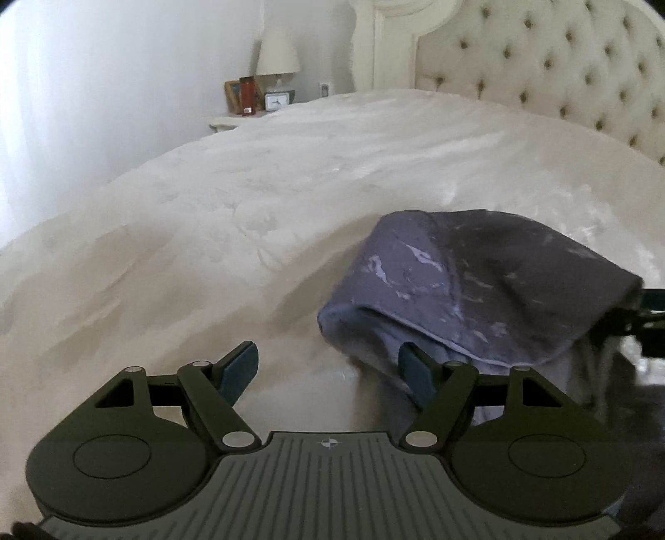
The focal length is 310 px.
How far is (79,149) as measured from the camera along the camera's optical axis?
716 millimetres

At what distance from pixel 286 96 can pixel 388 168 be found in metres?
0.988

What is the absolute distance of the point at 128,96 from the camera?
0.788 meters

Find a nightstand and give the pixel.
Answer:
[233, 121]

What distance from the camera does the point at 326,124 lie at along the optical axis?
595 mm

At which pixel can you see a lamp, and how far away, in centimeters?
(277, 54), 103.7 centimeters

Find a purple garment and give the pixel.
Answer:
(470, 291)

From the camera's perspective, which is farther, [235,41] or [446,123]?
[235,41]

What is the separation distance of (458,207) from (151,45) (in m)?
1.194

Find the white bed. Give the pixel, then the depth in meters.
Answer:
[249,208], 0.317 meters

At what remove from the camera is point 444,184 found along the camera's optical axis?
1.255 ft

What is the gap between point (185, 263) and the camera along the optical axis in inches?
9.61

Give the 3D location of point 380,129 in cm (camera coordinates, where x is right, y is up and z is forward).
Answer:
(9.8, 29.8, 56.6)

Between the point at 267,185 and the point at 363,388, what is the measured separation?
27.9 centimetres

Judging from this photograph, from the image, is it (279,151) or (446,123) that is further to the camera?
(446,123)

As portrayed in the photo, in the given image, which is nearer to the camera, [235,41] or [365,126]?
[365,126]

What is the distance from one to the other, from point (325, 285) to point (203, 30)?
1.313 meters

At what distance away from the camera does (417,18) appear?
782 mm

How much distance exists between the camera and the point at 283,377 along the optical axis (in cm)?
17.1

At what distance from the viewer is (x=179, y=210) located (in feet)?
1.034

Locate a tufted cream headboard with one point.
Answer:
(561,71)

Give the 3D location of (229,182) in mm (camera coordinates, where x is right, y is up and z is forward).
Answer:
(-129, 122, 368)

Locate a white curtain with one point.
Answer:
[62, 104]
